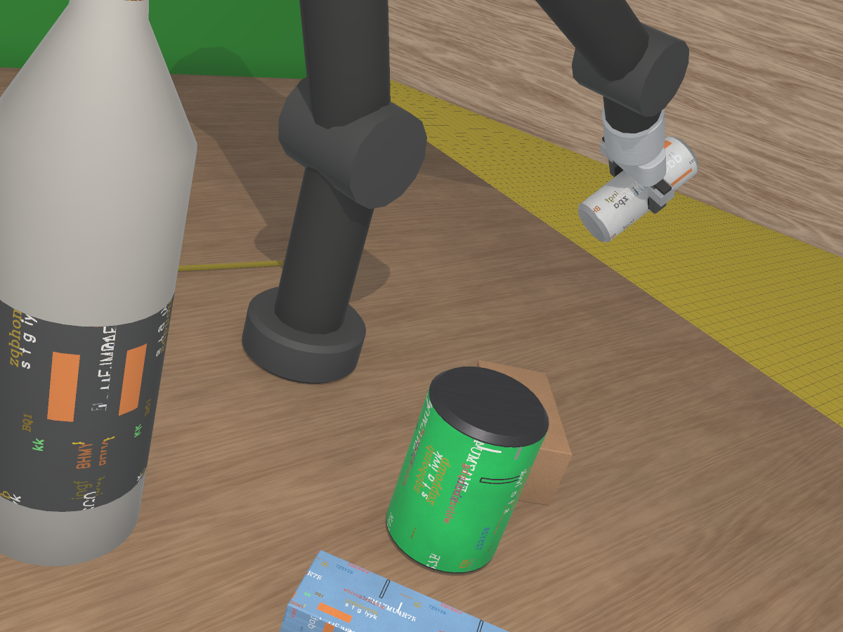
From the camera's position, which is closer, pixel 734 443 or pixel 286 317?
pixel 286 317

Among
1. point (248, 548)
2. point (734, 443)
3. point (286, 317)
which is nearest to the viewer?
point (248, 548)

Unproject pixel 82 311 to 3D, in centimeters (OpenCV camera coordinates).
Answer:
(-15.2, -0.2, 40.7)

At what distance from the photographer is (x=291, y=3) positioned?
1.25 m

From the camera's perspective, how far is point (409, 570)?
0.55 metres

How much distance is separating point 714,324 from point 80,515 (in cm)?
231.3

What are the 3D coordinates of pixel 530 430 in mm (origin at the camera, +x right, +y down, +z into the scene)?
(62, 65, 518)

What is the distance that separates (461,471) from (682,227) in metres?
2.84

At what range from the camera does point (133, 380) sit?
1.460 feet

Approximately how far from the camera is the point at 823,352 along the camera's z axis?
2.59m

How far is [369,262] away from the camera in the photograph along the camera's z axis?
88.5 centimetres

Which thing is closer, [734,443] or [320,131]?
[320,131]

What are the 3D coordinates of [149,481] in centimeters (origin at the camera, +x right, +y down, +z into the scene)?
(-16.7, 10.1, 55.7)

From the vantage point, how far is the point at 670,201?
3395 mm

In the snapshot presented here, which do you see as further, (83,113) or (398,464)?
(398,464)

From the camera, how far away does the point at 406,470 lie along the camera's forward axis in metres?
0.55

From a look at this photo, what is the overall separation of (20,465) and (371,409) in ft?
0.93

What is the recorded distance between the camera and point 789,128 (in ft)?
10.75

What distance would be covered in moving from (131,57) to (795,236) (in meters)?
3.40

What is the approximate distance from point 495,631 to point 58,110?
329 millimetres

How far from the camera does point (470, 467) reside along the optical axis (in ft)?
1.69

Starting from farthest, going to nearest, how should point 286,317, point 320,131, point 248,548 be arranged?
point 286,317 > point 320,131 > point 248,548

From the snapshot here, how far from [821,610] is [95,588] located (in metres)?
0.47
